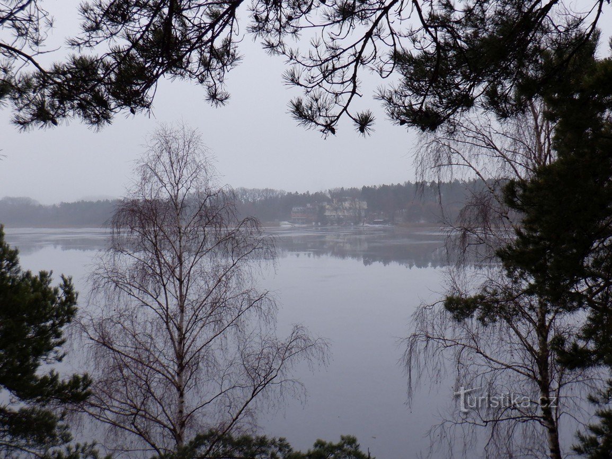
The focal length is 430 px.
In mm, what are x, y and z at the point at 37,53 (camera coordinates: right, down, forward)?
(-1283, -843, 2062)

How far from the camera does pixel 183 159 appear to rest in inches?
275

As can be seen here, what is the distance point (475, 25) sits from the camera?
230 cm

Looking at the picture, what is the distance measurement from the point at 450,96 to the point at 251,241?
5.19 metres

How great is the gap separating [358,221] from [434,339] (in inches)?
1237

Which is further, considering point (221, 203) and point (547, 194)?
point (221, 203)

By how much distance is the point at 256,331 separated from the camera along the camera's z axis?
12.8 metres

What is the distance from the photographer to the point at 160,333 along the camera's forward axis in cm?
734

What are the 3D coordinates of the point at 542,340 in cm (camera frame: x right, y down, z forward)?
(271, 126, 493)

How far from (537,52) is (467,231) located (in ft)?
10.8

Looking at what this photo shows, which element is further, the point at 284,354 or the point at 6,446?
the point at 284,354

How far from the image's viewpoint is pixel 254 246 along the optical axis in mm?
6754

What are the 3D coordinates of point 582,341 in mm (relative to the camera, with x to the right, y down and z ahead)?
(2521, 1023, 3936)

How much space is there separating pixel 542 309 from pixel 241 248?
13.6 feet

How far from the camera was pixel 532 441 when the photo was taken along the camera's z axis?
6742 millimetres

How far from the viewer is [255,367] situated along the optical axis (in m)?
6.24

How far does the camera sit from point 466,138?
19.5ft

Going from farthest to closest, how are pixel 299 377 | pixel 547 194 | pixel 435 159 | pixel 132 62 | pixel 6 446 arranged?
1. pixel 299 377
2. pixel 435 159
3. pixel 6 446
4. pixel 547 194
5. pixel 132 62

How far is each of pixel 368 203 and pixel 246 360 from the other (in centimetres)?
2264

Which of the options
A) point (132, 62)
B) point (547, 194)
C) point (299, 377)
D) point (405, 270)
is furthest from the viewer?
point (405, 270)

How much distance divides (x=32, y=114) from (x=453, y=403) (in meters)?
9.10

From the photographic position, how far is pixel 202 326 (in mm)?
6293

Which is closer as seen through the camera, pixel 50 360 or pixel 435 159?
pixel 50 360
